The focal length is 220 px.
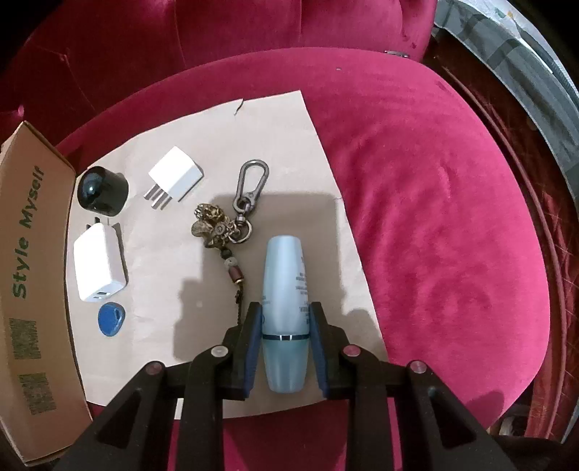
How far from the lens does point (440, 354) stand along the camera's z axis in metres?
0.13

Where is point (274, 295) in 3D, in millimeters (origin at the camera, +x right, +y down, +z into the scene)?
(-6, 23, 113)

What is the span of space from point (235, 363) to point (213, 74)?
304mm

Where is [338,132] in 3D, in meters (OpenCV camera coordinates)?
(0.045, -0.102, 0.170)

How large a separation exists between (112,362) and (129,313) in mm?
49

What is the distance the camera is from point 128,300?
0.442 feet

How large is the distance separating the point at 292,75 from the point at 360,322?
254 mm

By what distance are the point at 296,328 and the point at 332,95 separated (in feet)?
0.71

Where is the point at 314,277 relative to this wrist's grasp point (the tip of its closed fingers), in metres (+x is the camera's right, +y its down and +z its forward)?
(0.017, -0.019, 0.011)

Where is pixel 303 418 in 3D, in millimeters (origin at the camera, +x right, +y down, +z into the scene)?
(12, 113, 118)

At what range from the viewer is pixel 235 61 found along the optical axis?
0.21 meters

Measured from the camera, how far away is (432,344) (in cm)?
13.3

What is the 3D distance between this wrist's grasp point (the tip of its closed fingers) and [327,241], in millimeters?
53

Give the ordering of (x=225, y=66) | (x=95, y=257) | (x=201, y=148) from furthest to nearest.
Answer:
(x=225, y=66), (x=201, y=148), (x=95, y=257)

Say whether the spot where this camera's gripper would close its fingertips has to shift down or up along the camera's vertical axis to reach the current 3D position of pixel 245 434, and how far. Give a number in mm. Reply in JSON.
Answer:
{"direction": "down", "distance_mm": 91}

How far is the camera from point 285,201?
0.15 m

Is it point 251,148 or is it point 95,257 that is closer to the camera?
point 95,257

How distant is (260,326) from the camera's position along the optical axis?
108 millimetres

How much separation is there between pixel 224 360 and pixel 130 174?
7.21 inches

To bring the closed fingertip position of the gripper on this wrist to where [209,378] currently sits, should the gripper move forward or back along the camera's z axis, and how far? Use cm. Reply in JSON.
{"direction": "back", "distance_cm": 6.8}

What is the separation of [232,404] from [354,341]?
0.09 meters

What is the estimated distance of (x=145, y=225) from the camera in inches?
5.85

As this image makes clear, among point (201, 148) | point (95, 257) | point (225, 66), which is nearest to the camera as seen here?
point (95, 257)

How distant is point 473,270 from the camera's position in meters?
0.15

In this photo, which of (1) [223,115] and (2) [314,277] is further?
(1) [223,115]

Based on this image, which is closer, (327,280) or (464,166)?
(327,280)

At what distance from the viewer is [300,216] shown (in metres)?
0.15
